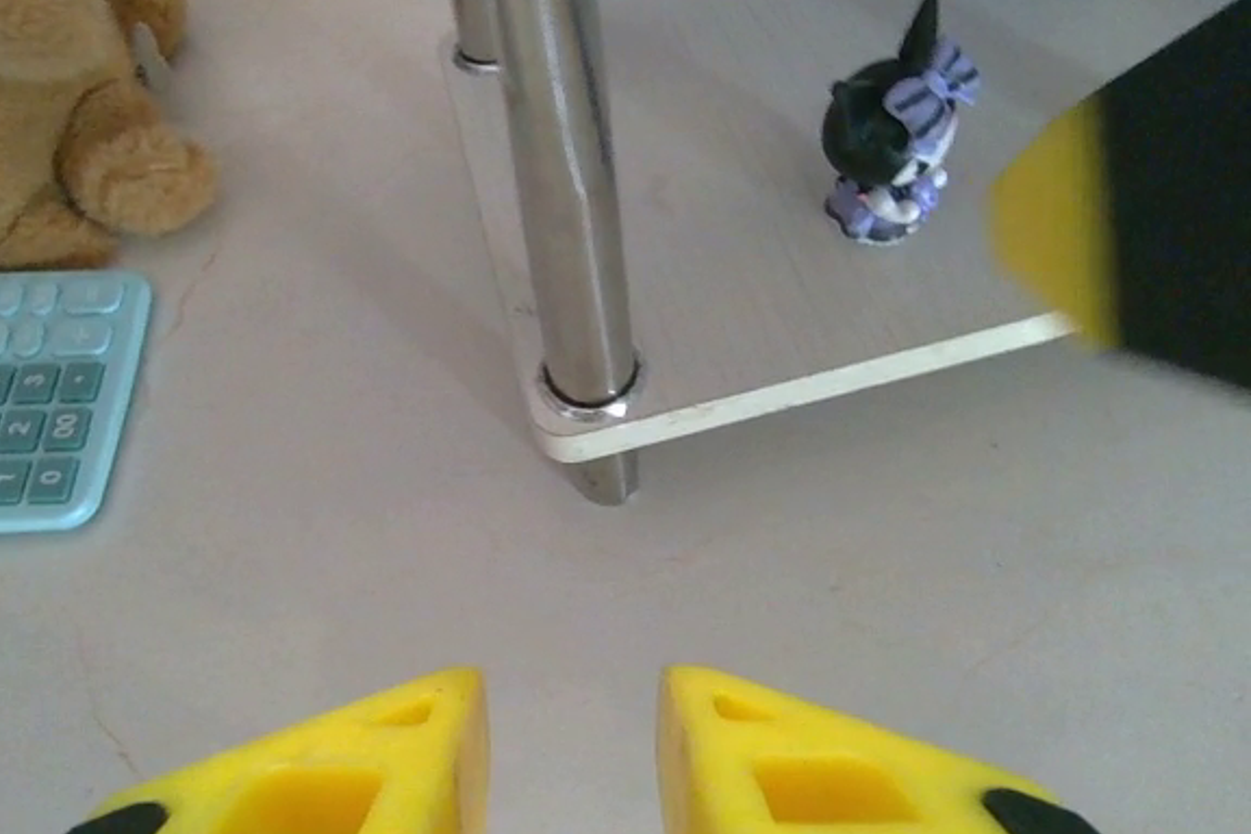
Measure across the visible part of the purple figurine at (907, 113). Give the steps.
True size ≈ 3.3 cm
Edges: (832, 88), (954, 129)
Size in pixels = √((954 − 832)² + (129 − 88)²) = 129 px
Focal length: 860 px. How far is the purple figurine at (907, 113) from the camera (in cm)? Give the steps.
Distance from the camera = focal length × true size ÷ size in pixels = 860 × 3.3 ÷ 129 = 22.0 cm
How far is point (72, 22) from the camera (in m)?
0.30
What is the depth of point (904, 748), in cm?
7.0
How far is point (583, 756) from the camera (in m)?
0.25
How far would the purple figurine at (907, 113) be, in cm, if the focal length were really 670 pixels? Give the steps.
Distance from the camera = focal length × true size ÷ size in pixels = 670 × 3.3 ÷ 129 = 17.1 cm
